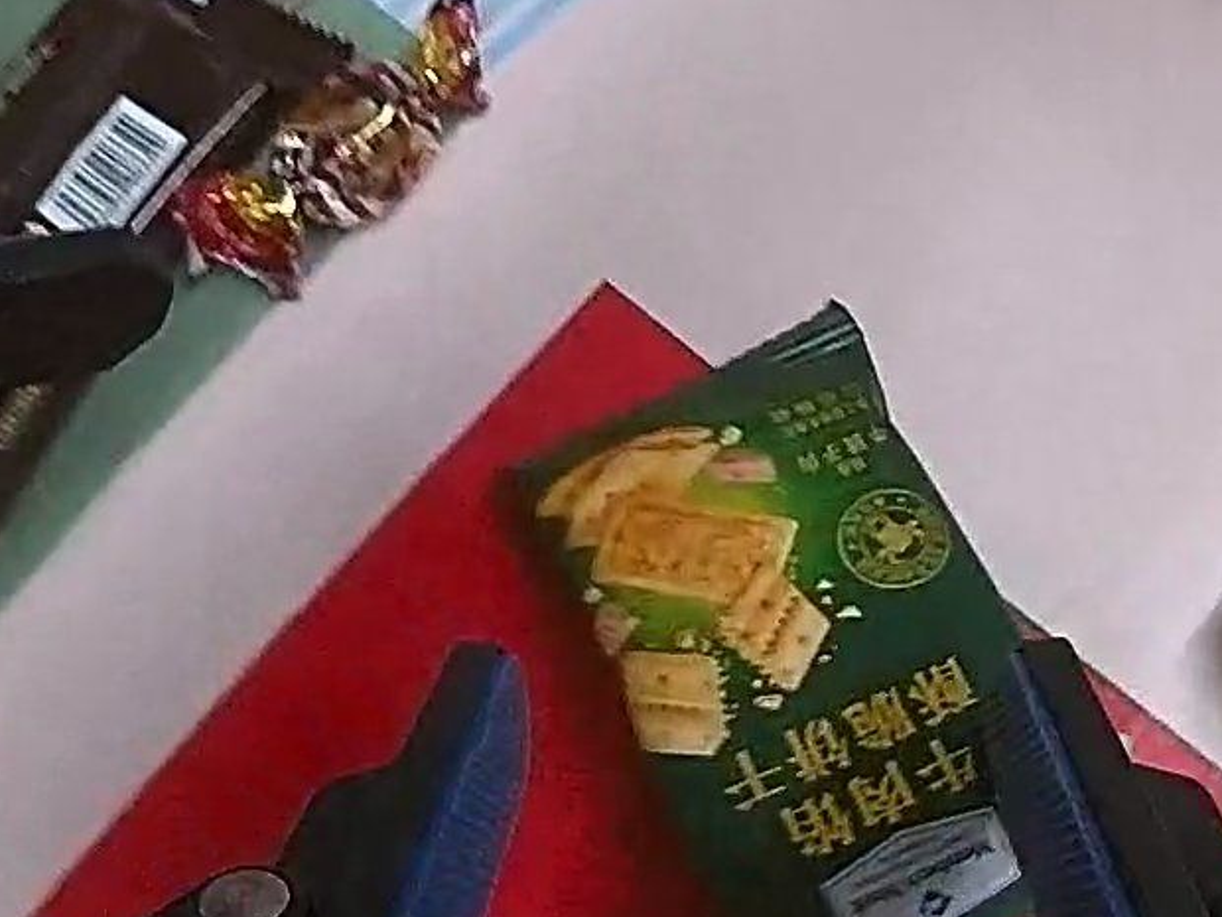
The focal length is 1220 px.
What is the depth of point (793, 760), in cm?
13.1
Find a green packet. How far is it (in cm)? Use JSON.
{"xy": [801, 626], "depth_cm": 14.1}
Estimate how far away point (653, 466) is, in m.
0.16
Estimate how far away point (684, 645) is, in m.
0.14
